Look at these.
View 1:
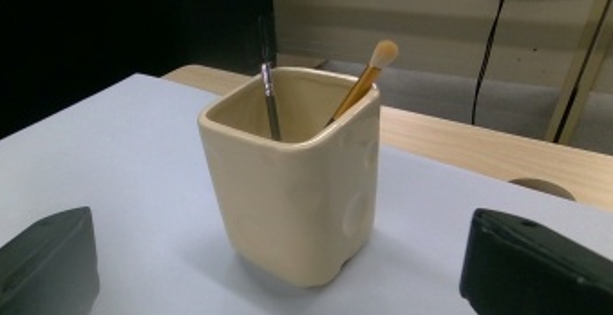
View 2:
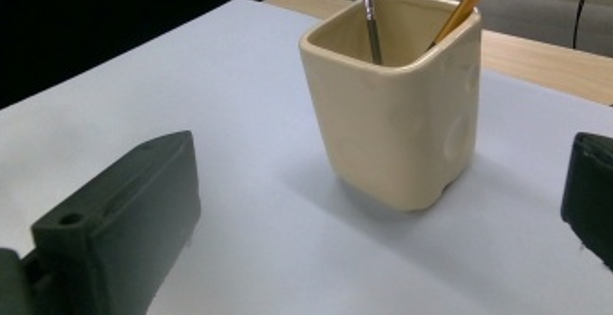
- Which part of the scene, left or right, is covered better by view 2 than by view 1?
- Left.
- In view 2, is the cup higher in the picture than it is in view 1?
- Yes.
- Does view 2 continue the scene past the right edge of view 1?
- No.
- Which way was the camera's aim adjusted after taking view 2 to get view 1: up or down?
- Up.
